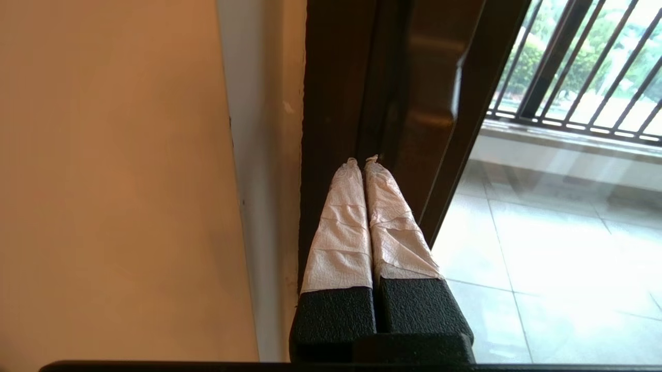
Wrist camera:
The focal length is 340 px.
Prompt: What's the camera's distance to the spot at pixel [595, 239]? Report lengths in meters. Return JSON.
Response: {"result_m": 1.82}

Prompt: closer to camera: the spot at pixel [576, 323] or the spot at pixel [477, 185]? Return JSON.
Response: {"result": "spot at pixel [576, 323]"}

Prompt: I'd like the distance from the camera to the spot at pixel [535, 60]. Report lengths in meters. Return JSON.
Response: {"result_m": 2.07}

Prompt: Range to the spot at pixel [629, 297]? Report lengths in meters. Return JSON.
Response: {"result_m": 1.54}

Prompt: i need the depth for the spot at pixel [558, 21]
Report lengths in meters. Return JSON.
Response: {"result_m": 1.92}

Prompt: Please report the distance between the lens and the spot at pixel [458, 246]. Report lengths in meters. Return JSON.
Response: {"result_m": 1.73}

